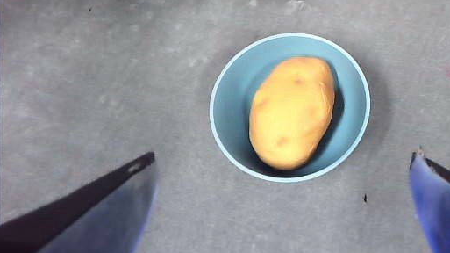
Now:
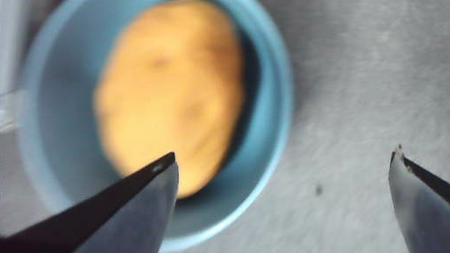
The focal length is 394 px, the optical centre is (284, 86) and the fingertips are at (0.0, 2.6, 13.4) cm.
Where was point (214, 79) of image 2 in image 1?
[324, 98]
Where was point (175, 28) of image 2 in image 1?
[309, 66]
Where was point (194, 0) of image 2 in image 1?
[317, 58]
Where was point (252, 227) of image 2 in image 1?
[314, 213]
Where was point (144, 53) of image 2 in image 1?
[291, 75]
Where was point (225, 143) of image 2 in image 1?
[316, 142]
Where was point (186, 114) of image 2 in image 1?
[307, 111]
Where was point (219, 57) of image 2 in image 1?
[327, 89]
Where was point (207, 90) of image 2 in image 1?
[320, 102]
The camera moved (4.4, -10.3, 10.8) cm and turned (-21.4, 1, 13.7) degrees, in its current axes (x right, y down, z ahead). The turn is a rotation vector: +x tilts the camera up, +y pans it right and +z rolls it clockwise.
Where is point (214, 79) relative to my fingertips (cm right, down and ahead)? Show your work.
In image 1: (324, 98)
Lens distortion: small
With the camera's turn undone = (324, 98) rotated by (21.4, -1, -13.7) degrees = (303, -63)
Shift in y = -63 − 79 = -142 px
Pixels from centre = -63 − 86 = -149 px
Depth = (focal length × move down − pixels from centre × move ahead) ÷ shift = (394 × (-10.3) − (-149) × 10.8) ÷ (-142) = (-4058.2 − (-1609.2)) ÷ (-142) = -2449 ÷ (-142) = 17.2 cm
Right of the camera = (x − centre x) × depth ÷ focal length = (214 − 284) × 17.2 ÷ 394 = -3.1 cm
Down from the camera = (y − centre y) × depth ÷ focal length = (79 − 86) × 17.2 ÷ 394 = -0.3 cm
Offset = (right, down, depth) − fingertips = (-3.1, -0.3, 17.2) − (0.0, 2.6, 13.4) = (-3.1, -2.9, 3.8) cm
Between the fingers? no
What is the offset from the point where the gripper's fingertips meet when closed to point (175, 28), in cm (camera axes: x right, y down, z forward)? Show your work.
In image 1: (309, 66)
Lens distortion: small
With the camera's turn undone = (309, 66) rotated by (21.4, -1, -13.7) degrees = (279, -96)
Shift in y = -96 − 28 = -124 px
Pixels from centre = -96 − 86 = -182 px
Depth = (focal length × move down − pixels from centre × move ahead) ÷ shift = (394 × (-10.3) − (-182) × 10.8) ÷ (-124) = (-4058.2 − (-1965.6)) ÷ (-124) = -2092.6 ÷ (-124) = 16.9 cm
Right of the camera = (x − centre x) × depth ÷ focal length = (175 − 284) × 16.9 ÷ 394 = -4.7 cm
Down from the camera = (y − centre y) × depth ÷ focal length = (28 − 86) × 16.9 ÷ 394 = -2.5 cm
Offset = (right, down, depth) − fingertips = (-4.7, -2.5, 16.9) − (0.0, 2.6, 13.4) = (-4.7, -5.1, 3.5) cm
Between the fingers? no
